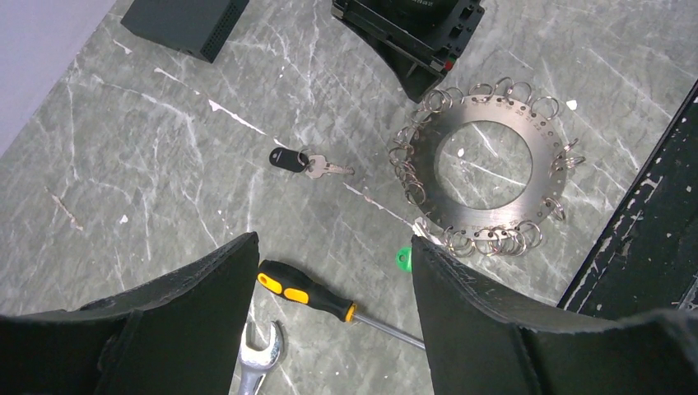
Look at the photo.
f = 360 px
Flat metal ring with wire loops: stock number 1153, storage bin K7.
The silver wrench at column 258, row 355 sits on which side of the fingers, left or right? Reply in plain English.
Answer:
Left!
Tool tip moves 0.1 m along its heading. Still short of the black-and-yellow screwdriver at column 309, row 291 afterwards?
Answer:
No.
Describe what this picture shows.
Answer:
A gripper's two dark fingers reach over a grey marbled surface where hand tools, keys, a metal ring with many small wire loops and some black objects are lying.
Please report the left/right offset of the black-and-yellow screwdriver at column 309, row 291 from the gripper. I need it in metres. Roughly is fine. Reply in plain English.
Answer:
I'd say 0.03 m to the left.
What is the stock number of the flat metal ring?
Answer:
The stock number of the flat metal ring is 1153.
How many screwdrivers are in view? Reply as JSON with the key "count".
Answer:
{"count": 1}
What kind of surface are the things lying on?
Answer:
They are on a grey, marble-patterned surface with white veins.
